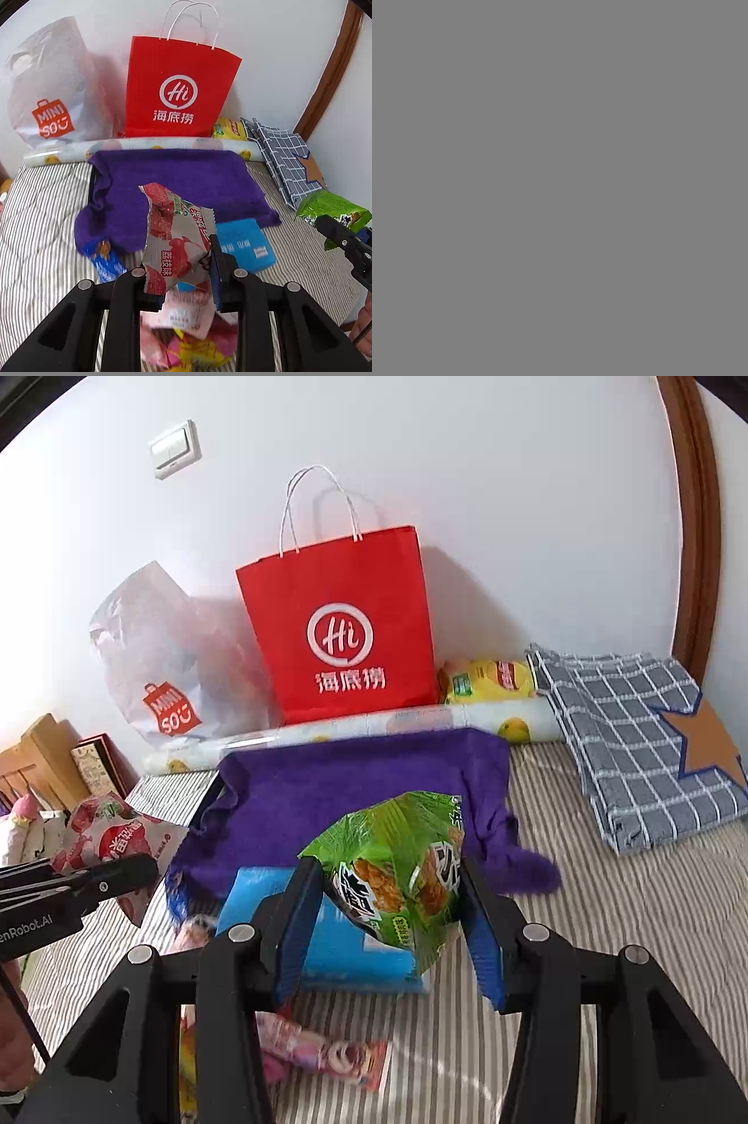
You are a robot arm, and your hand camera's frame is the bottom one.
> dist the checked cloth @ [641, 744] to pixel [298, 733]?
43.3 centimeters or so.
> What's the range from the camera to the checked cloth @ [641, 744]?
That's 33.2 centimeters.
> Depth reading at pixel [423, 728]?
Roughly 43.1 centimeters.
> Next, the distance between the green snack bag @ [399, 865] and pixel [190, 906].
Around 27.6 centimeters, point to point.
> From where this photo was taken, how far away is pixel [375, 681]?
The depth is 45.9 centimeters.
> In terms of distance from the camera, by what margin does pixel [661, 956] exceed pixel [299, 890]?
The gap is 8.4 centimeters.
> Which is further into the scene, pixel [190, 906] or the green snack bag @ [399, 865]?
Pixel [190, 906] is deeper.
